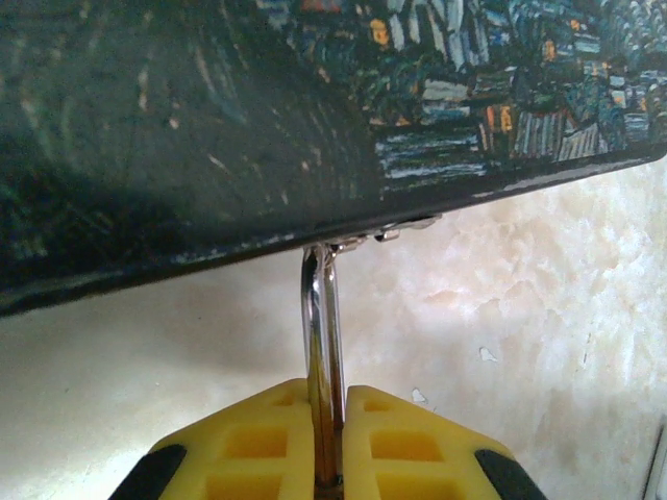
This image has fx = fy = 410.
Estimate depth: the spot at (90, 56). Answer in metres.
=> The depth is 0.045 m.
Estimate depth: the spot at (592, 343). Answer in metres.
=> About 0.284 m.
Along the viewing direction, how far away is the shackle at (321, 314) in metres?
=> The camera is 0.085 m from the shackle at (321, 314).
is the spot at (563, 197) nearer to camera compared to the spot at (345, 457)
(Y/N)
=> N
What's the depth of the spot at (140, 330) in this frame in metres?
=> Approximately 0.120 m.
